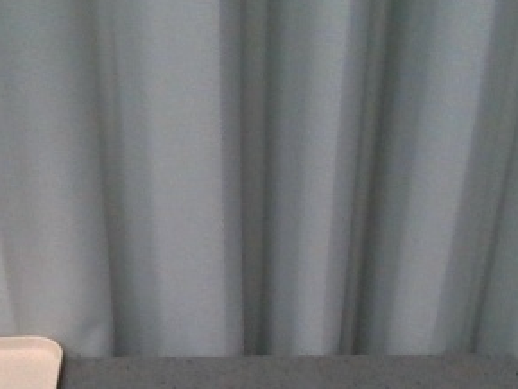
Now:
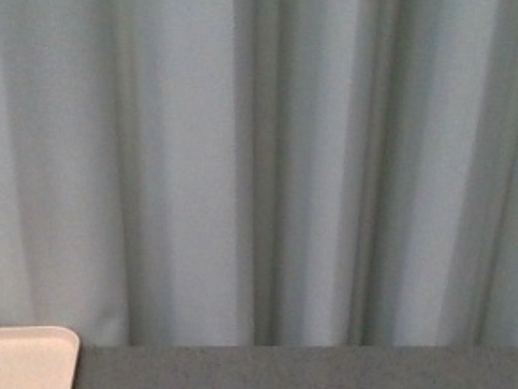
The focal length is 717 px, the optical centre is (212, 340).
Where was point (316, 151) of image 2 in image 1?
[306, 154]
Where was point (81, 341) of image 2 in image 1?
[64, 352]
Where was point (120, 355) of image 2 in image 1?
[105, 367]
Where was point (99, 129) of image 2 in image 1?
[80, 133]
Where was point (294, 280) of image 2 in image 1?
[285, 287]
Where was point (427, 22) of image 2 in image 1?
[421, 20]
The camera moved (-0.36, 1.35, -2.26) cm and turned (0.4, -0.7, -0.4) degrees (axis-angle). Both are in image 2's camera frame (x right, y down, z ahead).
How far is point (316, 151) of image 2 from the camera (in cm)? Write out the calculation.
Same point in image 1: (306, 154)
Lens distortion: small
With the camera's turn undone = (306, 154) rotated by (-0.4, 0.7, 0.4) degrees = (316, 160)
Shift in y = 160 - 151 = 9 px, too small to triangulate
Estimated depth ≈ 61.7 cm
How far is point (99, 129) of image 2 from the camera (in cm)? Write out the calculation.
Same point in image 1: (80, 133)
Lens distortion: small
With the camera's turn undone = (80, 133) rotated by (-0.4, 0.7, 0.4) degrees = (91, 138)
Shift in y = 138 - 129 = 9 px, too small to triangulate
Estimated depth ≈ 59.6 cm
